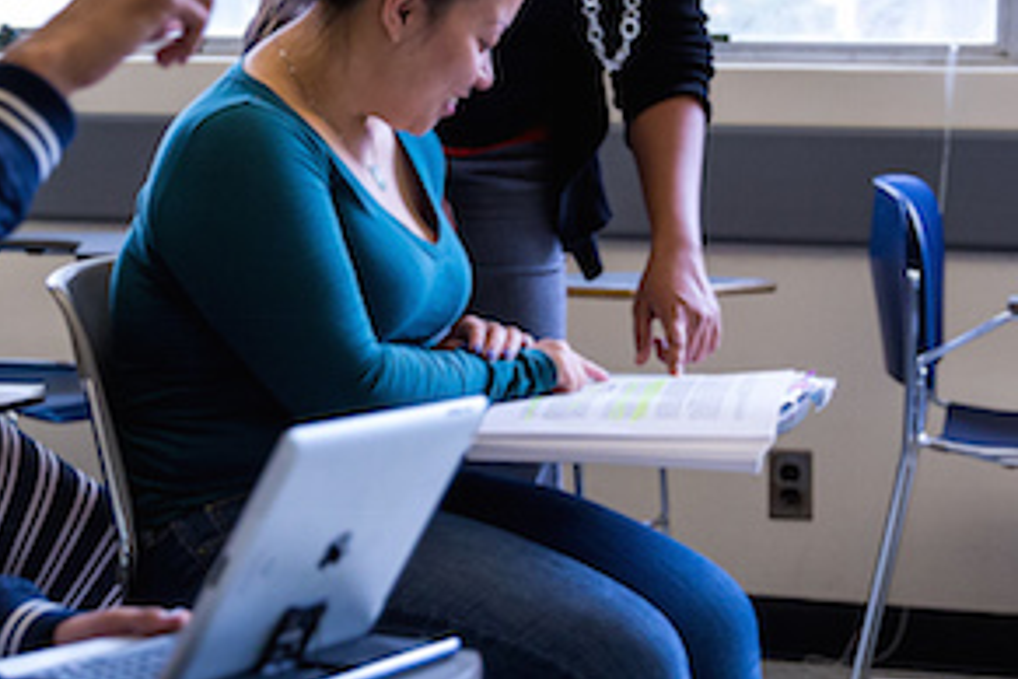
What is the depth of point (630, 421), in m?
4.07
